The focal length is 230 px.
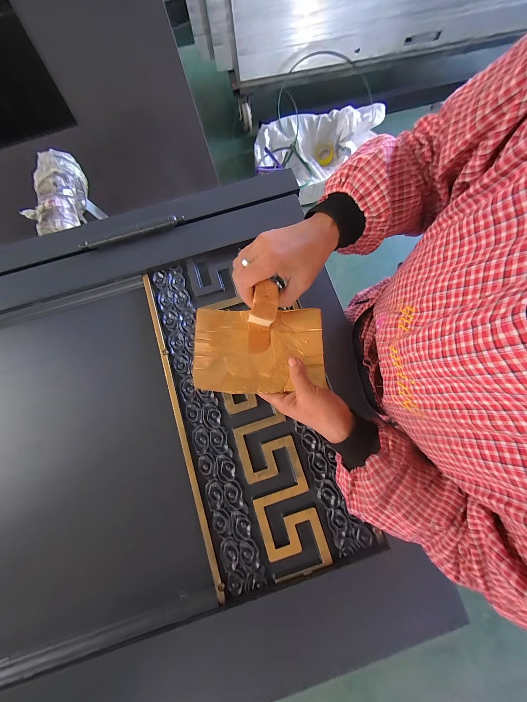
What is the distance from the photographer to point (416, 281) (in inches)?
9.08

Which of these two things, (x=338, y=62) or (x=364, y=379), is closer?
(x=364, y=379)

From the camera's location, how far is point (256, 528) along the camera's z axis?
1.194 feet

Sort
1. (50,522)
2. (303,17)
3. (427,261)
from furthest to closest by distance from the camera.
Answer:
1. (303,17)
2. (50,522)
3. (427,261)

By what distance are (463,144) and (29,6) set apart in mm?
1441

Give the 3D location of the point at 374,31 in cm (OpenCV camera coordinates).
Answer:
(60.9, -175.0, 123.8)

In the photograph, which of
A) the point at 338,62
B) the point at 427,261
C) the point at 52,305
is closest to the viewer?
the point at 427,261

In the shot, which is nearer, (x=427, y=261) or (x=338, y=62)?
(x=427, y=261)

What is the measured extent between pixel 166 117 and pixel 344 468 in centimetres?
193.6

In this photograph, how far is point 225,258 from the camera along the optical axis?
0.457 meters

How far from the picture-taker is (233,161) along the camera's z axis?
1501 mm

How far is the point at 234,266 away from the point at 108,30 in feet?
4.805

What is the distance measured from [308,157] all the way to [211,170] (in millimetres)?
778

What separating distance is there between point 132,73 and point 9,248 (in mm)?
1282

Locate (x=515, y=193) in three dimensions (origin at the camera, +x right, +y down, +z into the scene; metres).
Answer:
(0.177, -0.110, 0.159)

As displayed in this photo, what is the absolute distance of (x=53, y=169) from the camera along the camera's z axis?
0.679 m

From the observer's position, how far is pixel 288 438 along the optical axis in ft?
1.250

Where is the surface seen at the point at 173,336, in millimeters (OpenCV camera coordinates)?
(-167, -27, 420)

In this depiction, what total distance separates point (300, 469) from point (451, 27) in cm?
241.0

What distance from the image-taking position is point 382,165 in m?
0.220

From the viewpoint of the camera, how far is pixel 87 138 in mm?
1128

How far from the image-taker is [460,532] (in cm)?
22.5

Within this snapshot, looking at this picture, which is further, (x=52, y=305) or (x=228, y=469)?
(x=52, y=305)
